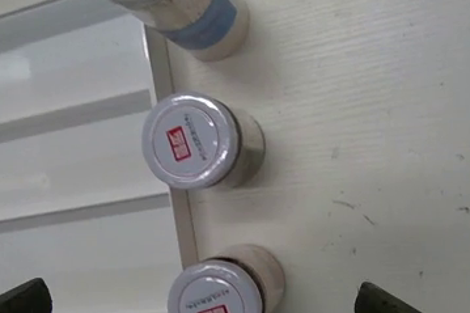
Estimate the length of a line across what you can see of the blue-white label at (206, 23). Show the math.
True span: about 4.5 cm
Edge pixels: (179, 45), (231, 4)
Span in the image = sqrt((231 - 179)^2 + (45 - 4)^2) = 66 px
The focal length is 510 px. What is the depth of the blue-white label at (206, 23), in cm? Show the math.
Distance from the camera = focal length * true span / span in the image = 510 * 4.5 / 66 = 34.8 cm
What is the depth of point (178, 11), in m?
0.299
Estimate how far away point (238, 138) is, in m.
0.327
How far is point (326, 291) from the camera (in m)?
0.401
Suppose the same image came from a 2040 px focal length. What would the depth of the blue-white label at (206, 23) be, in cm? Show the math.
Distance from the camera = focal length * true span / span in the image = 2040 * 4.5 / 66 = 139.1 cm
